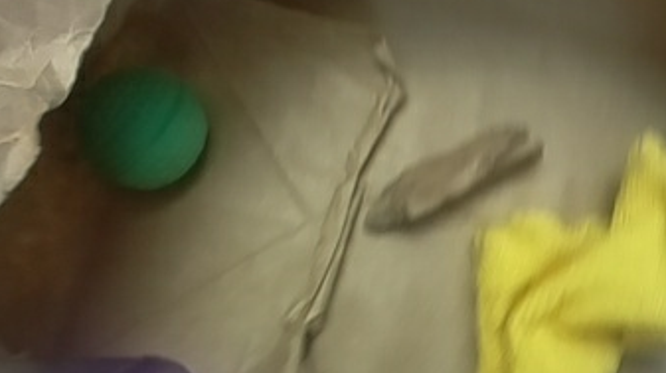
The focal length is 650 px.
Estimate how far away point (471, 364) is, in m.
0.23
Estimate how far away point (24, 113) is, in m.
0.13
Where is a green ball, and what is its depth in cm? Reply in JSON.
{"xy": [141, 119], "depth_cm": 21.3}
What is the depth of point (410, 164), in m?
0.24
